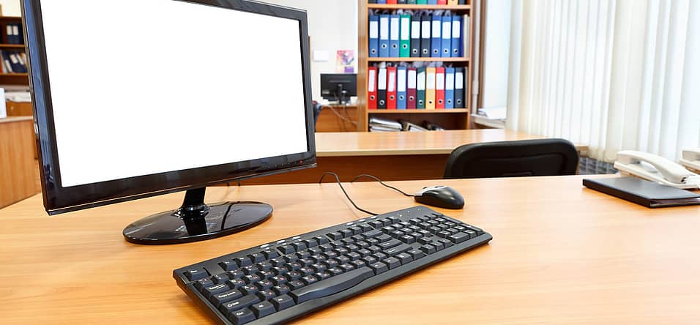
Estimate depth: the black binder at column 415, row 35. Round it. Looks like 4.6 m.
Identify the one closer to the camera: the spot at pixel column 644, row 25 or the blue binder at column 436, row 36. The spot at pixel column 644, row 25 is the nearer one.
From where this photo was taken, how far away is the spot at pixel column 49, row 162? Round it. 1.5 m or so.
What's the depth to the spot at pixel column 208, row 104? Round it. I'd say 1.7 m.
